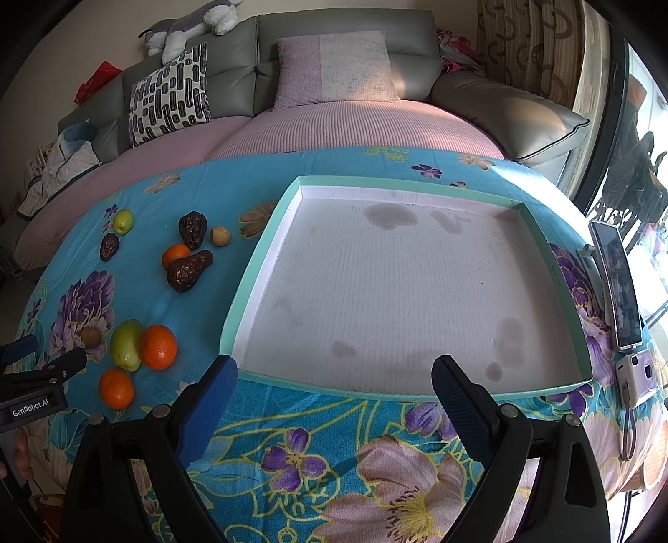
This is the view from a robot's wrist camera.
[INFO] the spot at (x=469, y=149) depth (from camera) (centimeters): 45.6
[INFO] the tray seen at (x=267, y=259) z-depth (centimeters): 23.2
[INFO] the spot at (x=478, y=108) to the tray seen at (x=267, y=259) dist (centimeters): 75.7
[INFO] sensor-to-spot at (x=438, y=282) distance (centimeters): 21.7
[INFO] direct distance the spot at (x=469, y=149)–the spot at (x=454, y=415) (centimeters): 58.2
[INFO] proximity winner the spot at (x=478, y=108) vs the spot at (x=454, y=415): spot at (x=454, y=415)
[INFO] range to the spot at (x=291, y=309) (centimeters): 21.0
